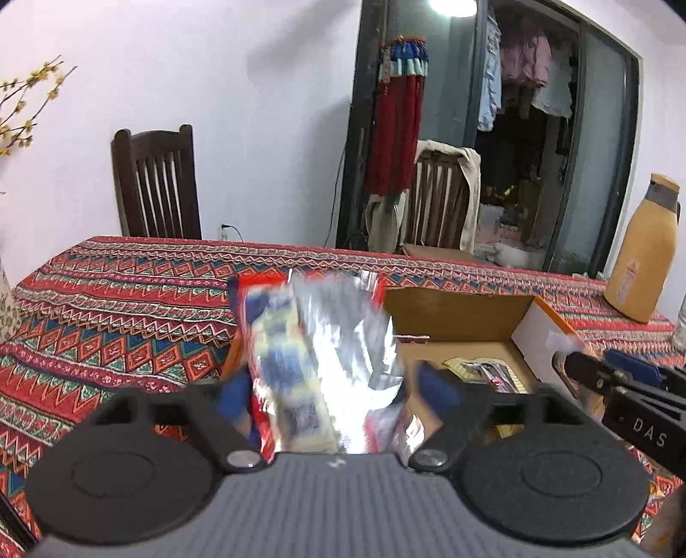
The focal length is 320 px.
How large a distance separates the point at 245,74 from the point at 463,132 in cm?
133.5

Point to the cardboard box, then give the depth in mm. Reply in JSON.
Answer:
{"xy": [467, 318], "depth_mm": 352}

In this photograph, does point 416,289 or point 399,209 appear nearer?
point 416,289

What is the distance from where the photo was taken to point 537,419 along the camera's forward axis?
71 millimetres

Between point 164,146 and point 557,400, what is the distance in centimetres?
102.3

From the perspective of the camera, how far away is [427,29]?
1459mm

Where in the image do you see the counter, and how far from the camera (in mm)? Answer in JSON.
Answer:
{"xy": [129, 301], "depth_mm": 367}

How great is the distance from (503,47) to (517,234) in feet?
7.018

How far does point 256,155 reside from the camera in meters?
1.646

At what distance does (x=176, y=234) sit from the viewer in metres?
0.923

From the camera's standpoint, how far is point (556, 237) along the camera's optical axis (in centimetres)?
205.5

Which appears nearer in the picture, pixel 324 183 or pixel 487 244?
pixel 324 183

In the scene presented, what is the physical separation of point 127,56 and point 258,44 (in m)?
1.146

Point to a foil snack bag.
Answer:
[317, 356]

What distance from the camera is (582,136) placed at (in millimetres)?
1633

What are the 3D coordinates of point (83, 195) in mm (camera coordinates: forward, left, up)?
(509, 552, 195)

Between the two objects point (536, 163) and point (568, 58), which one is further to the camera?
point (536, 163)

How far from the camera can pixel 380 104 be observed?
1266mm

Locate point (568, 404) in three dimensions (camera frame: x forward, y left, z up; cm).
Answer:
(7.3, -6.9, -3.5)

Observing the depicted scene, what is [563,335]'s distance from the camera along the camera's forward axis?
11.29 inches
